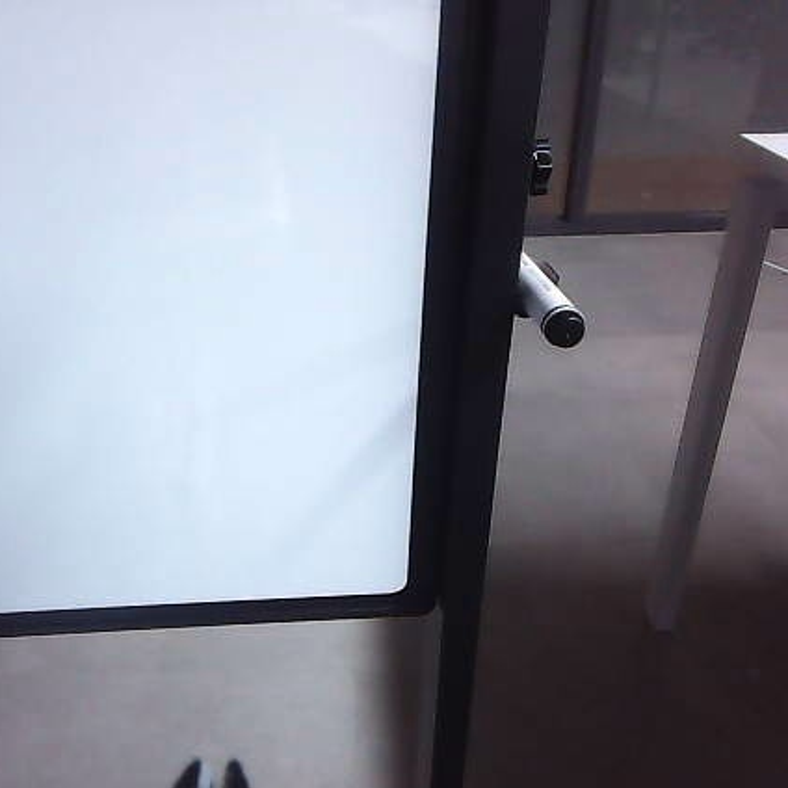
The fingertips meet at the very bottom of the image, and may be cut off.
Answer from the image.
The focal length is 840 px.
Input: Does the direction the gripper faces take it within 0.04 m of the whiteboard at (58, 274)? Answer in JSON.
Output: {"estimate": false}
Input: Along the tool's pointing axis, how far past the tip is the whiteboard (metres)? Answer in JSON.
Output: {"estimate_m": 0.277}
